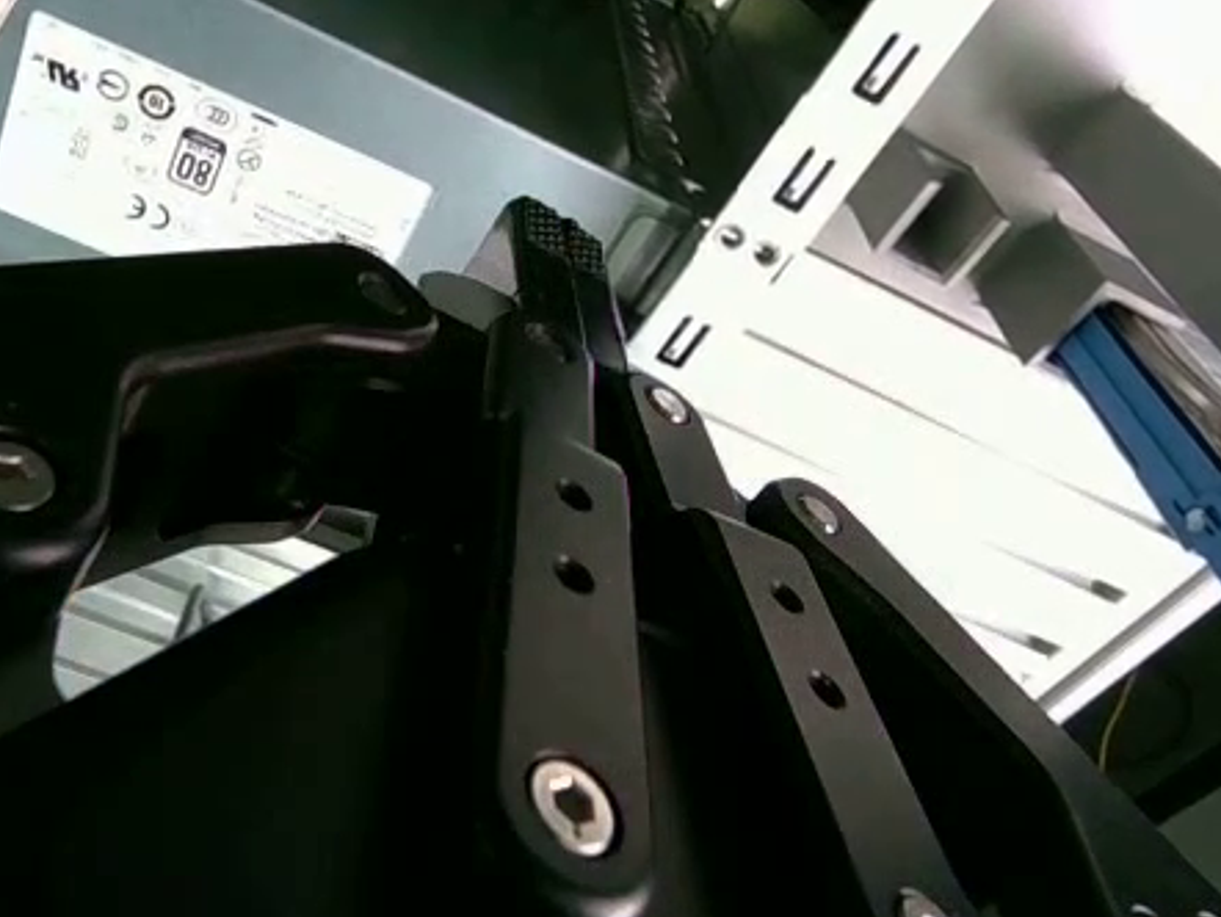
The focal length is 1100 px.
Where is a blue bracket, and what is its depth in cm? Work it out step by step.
Location: (1211, 504)
Edge pixels: (1158, 509), (1217, 459)
Size in pixels = √((1217 - 1158)² + (509 - 459)²) = 77 px
True size ≈ 2.0 cm
Distance from the camera = focal length · true size / size in pixels = 1100 · 2.0 / 77 = 28.6 cm
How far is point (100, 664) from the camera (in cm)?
52.2
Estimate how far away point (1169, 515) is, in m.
0.29
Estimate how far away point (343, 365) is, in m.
0.11
